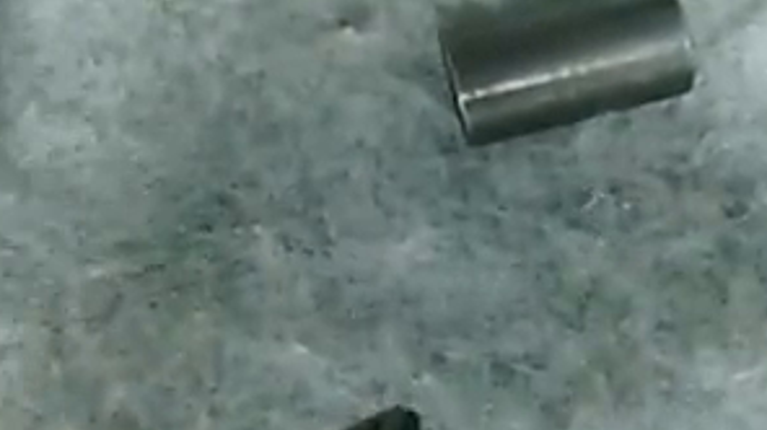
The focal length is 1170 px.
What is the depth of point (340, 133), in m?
0.171
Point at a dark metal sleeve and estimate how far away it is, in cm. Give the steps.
Location: (563, 53)
Edge pixels: (450, 80), (686, 21)
Apparent span = √((686 − 450)² + (80 − 21)²) = 243 px
Physical span ≈ 3.4 cm
Distance from the camera = focal length × physical span / apparent span = 1170 × 3.4 / 243 = 16.4 cm
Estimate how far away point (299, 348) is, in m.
0.164
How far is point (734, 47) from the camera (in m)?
0.174
